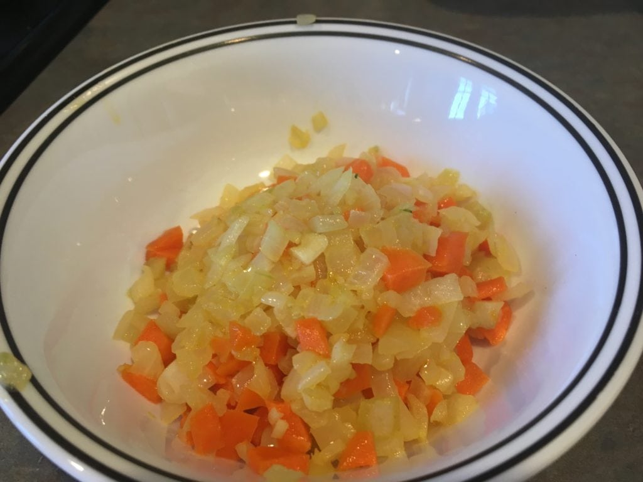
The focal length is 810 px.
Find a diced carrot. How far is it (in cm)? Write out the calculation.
Location: (275, 458)
Opposite edges: (247, 457), (309, 462)
Size in pixels = √((309 − 247)² + (462 − 457)²) = 62 px
Actual size ≈ 1.5 cm
Distance from the camera = focal length × actual size ÷ size in pixels = 810 × 1.5 ÷ 62 = 19.6 cm
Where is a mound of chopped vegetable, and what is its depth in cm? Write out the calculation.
Location: (320, 317)
Opposite edges: (124, 378), (513, 252)
Size in pixels = √((513 − 124)² + (378 − 252)²) = 409 px
Actual size ≈ 11.0 cm
Distance from the camera = focal length × actual size ÷ size in pixels = 810 × 11.0 ÷ 409 = 21.8 cm
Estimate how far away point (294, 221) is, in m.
0.23
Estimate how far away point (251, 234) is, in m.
0.24
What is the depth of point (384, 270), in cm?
21.4
